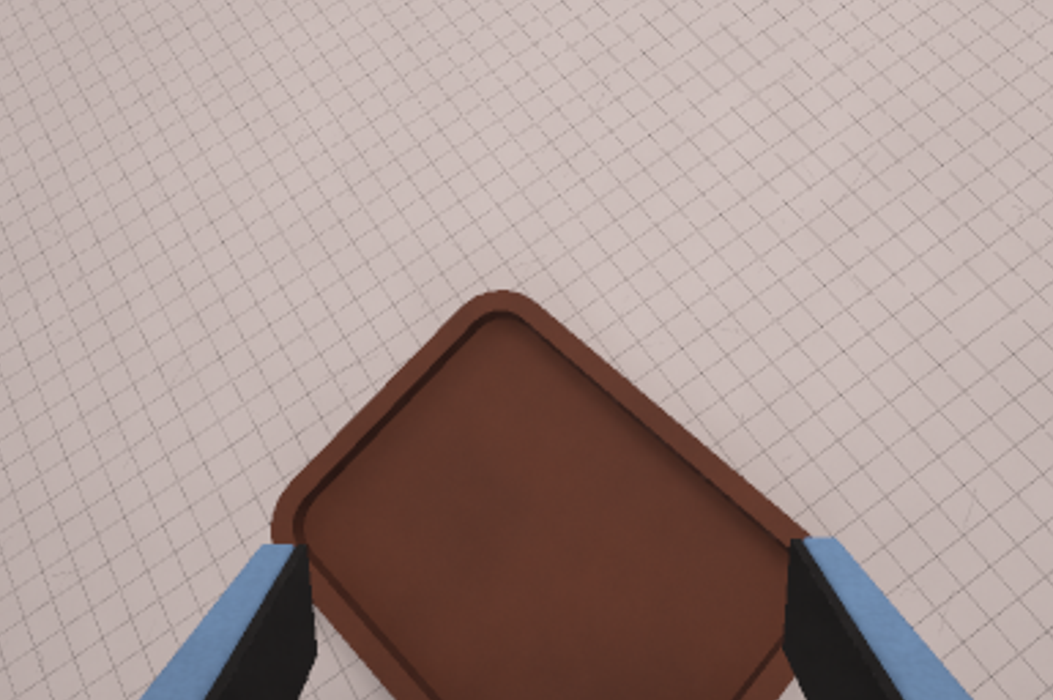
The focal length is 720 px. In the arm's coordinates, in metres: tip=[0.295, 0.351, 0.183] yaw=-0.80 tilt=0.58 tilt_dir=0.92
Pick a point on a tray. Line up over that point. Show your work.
Tray: at (545, 564)
Going straight down, the gripper lands at: (584, 578)
Offset right in the image ≈ -0.011 m
Offset up in the image ≈ 0.003 m
Image right, in the arm's axes = (cos(yaw), sin(yaw)) = (cos(-0.80), sin(-0.80)) = (0.697, -0.717)
Image up, in the arm's axes = (-sin(yaw), cos(yaw)) = (0.717, 0.697)
Move = offset right * image right + offset up * image up = -0.011 * (0.697, -0.717) + 0.003 * (0.717, 0.697) = (-0.006, 0.010) m
New position = tip + move = (0.295, 0.351) + (-0.006, 0.010) = (0.289, 0.361) m
Length of the move = sqrt((-0.006)^2 + 0.010^2) = 0.012 m
Lined up to begin with (within 0.02 m)? 0.012 < 0.02, so yes
